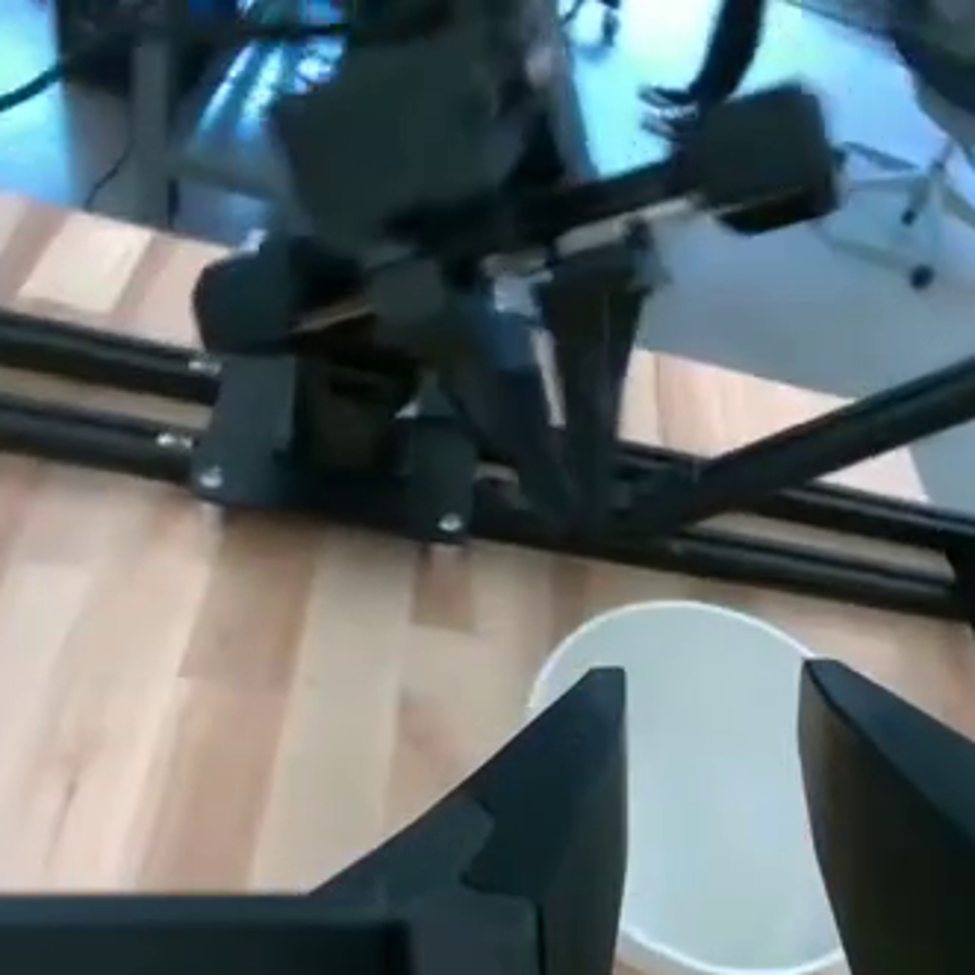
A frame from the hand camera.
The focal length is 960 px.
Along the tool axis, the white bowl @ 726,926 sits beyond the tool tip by 21.1 centimeters.
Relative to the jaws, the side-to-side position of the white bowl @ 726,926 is 3.1 centimeters to the right.
